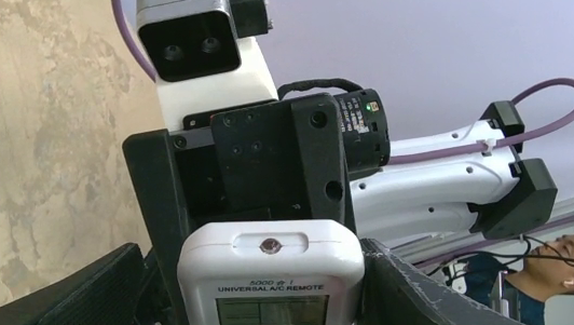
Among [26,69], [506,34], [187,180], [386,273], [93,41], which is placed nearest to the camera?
[386,273]

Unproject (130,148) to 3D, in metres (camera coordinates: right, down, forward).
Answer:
(-0.072, -0.006, 0.209)

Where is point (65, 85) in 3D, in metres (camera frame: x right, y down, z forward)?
(-0.234, -0.081, 0.482)

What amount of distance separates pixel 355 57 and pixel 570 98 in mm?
320

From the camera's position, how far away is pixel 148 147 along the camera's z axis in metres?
0.21

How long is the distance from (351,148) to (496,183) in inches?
6.05

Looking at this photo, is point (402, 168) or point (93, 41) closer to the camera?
point (402, 168)

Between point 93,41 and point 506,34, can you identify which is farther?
point 506,34

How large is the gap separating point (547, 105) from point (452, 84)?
0.15 meters

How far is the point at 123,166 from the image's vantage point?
53.0cm

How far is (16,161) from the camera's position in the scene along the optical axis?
1.268ft

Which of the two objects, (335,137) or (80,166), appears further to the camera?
(80,166)

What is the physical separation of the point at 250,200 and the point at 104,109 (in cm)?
37.5

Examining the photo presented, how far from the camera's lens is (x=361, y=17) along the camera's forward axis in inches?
26.31

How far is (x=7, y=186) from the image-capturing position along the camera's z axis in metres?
0.37

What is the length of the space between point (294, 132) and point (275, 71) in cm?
51.4

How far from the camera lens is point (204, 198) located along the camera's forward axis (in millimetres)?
229

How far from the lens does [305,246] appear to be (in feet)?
0.38

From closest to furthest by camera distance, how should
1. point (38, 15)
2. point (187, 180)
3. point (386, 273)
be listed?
point (386, 273), point (187, 180), point (38, 15)

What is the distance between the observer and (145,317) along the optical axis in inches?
17.80

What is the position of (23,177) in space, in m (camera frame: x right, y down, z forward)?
(-0.225, 0.013, 0.387)

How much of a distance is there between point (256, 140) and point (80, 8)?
45.3cm

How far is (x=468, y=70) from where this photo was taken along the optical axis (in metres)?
0.68
